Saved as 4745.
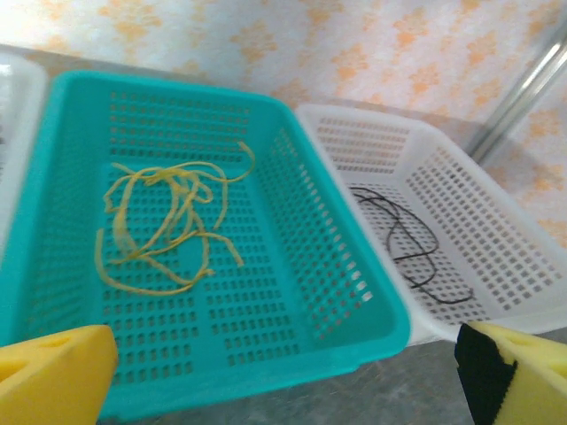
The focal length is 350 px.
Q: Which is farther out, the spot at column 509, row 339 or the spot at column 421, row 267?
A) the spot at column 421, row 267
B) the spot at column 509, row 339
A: A)
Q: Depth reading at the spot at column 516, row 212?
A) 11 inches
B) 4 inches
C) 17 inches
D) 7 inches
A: C)
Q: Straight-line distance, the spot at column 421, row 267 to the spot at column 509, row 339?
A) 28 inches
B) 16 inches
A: B)
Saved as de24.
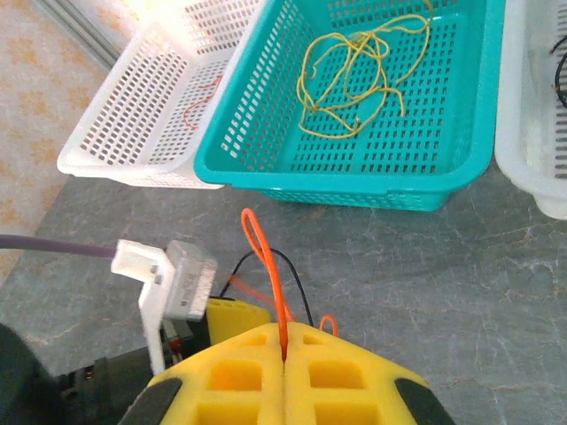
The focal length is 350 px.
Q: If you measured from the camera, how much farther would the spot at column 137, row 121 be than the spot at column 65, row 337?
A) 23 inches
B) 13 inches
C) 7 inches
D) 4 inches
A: D)
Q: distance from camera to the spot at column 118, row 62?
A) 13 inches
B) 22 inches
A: B)
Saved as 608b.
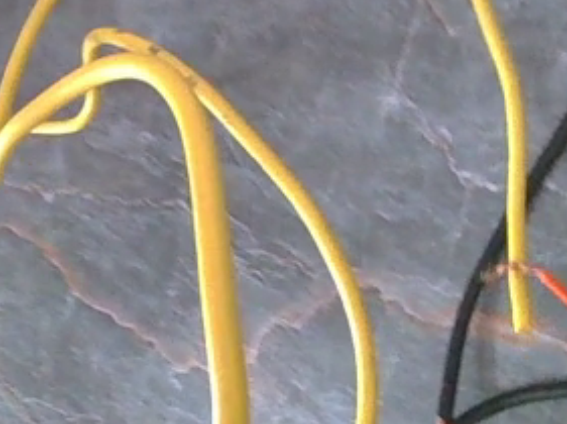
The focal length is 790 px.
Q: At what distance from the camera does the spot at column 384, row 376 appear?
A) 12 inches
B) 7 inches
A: B)
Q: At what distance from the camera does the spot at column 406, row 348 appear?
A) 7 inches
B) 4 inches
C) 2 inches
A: A)
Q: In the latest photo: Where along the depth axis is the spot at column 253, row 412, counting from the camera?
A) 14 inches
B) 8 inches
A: B)
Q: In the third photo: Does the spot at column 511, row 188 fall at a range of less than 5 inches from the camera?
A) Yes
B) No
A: B)
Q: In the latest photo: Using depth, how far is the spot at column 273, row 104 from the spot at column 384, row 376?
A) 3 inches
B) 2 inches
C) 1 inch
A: A)
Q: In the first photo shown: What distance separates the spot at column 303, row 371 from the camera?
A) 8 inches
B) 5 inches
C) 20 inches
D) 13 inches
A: A)
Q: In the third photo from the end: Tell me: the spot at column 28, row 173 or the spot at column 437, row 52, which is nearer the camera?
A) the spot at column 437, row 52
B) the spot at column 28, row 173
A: B)
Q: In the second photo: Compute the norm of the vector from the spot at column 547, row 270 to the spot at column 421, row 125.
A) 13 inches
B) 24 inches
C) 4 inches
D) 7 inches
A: D)
